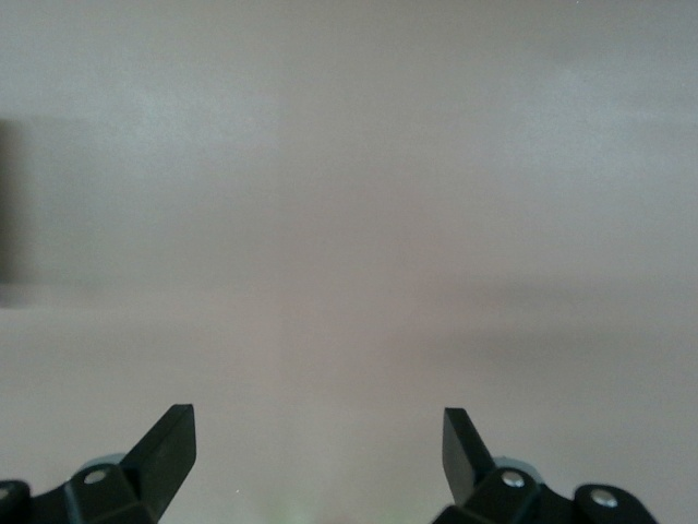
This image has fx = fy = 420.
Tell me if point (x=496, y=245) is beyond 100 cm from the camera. Nope
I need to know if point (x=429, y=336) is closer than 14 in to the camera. Nope
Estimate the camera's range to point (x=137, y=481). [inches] 4.5
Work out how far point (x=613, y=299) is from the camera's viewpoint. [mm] 581
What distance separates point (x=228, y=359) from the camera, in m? 0.593
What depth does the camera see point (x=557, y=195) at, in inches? 21.9
